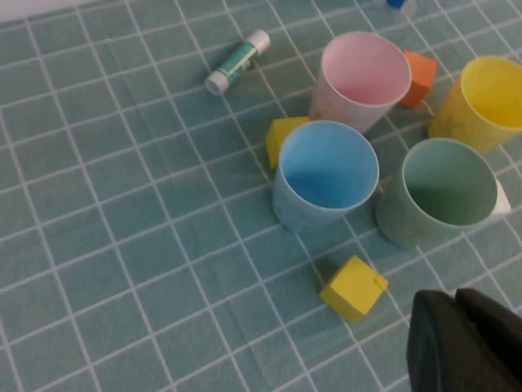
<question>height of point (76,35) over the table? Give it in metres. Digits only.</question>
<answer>0.000</answer>
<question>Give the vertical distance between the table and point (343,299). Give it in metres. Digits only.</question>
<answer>0.033</answer>
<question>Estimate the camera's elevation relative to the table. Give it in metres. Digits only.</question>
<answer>0.398</answer>
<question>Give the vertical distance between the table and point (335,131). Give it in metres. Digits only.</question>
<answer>0.084</answer>
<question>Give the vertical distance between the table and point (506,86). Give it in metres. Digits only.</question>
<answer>0.068</answer>
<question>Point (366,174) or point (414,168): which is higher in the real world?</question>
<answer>point (366,174)</answer>
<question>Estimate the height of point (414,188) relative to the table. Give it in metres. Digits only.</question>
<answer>0.019</answer>
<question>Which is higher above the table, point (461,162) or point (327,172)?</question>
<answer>point (461,162)</answer>
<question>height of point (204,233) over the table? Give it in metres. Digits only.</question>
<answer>0.000</answer>
